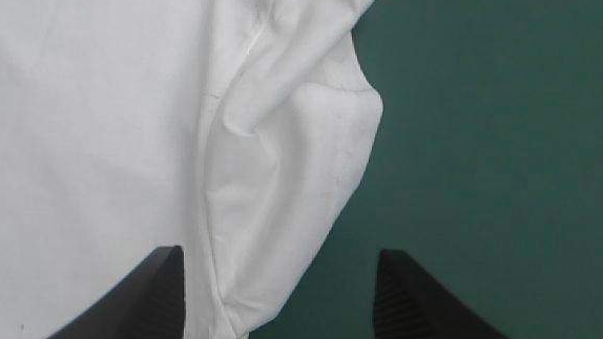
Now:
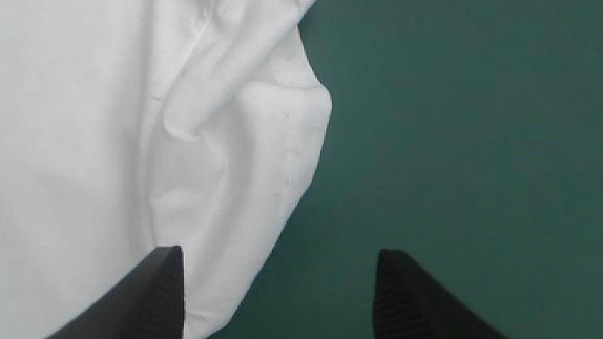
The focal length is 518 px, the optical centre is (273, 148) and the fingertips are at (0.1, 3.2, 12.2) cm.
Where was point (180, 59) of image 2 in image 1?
[237, 59]
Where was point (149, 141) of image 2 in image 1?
[207, 137]
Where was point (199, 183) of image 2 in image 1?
[252, 179]
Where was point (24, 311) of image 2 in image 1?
[84, 295]
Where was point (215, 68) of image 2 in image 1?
[272, 69]
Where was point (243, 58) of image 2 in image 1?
[298, 59]
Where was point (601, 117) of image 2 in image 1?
out of view
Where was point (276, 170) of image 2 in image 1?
[328, 169]
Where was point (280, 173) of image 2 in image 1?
[331, 172]
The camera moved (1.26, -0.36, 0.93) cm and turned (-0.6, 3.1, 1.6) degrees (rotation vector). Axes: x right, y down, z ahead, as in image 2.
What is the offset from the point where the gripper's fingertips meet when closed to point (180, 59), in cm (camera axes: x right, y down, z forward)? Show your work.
In image 1: (237, 59)
Lens distortion: small
With the camera's turn undone = (237, 59) rotated by (0.6, -3.1, -1.6) degrees = (206, 54)
Disparity in x = 206 - 180 = 26 px
Pixels from centre = 206 - 273 = -67 px
Depth = (focal length × move right - pixels from centre × move ahead) / disparity = (518 × 1.26 - (-67) × 0.93) / 26 = (652.68 - (-62.31)) / 26 = 714.99 / 26 = 27.5 cm
Right of the camera = (x - centre x) × depth / focal length = (180 - 273) × 27.5 / 518 = -4.9 cm
Down from the camera = (y - centre y) × depth / focal length = (59 - 148) × 27.5 / 518 = -4.7 cm
Offset = (right, down, depth) - fingertips = (-4.9, -4.7, 27.5) - (0.1, 3.2, 12.2) = (-5.0, -7.9, 15.3) cm
Would closing now pinch that exact spot? no
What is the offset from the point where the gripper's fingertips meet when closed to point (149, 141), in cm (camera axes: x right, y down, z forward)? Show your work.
In image 1: (207, 137)
Lens distortion: small
With the camera's turn undone = (207, 137) rotated by (0.6, -3.1, -1.6) degrees = (178, 134)
Disparity in x = 178 - 149 = 29 px
Pixels from centre = 178 - 273 = -95 px
Depth = (focal length × move right - pixels from centre × move ahead) / disparity = (518 × 1.26 - (-95) × 0.93) / 29 = (652.68 - (-88.35)) / 29 = 741.03 / 29 = 25.6 cm
Right of the camera = (x - centre x) × depth / focal length = (149 - 273) × 25.6 / 518 = -6.1 cm
Down from the camera = (y - centre y) × depth / focal length = (141 - 148) × 25.6 / 518 = -0.3 cm
Offset = (right, down, depth) - fingertips = (-6.1, -0.3, 25.6) - (0.1, 3.2, 12.2) = (-6.2, -3.5, 13.4) cm
Would closing now pinch that exact spot? no
